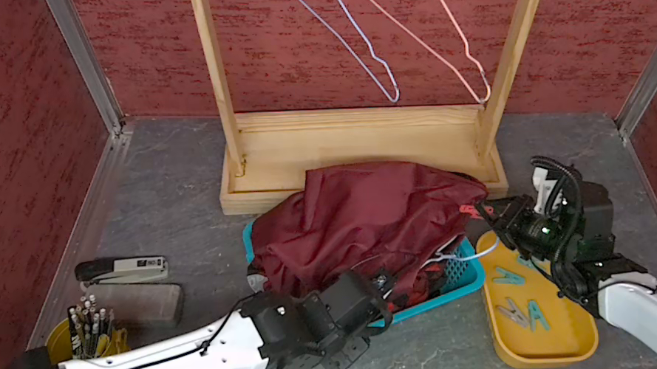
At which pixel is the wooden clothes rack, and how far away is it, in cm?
(259, 150), 117.9 cm
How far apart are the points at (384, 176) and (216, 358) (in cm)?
50.2
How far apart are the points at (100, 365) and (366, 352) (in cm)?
34.8
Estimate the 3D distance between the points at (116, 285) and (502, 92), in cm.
77.2
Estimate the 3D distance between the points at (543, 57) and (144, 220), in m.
0.883
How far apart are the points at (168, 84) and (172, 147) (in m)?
0.141
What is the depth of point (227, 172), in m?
1.078
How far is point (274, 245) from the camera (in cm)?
80.9
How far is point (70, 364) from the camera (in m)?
0.454
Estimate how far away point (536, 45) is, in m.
1.101
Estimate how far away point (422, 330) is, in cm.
92.1
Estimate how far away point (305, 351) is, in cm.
54.9
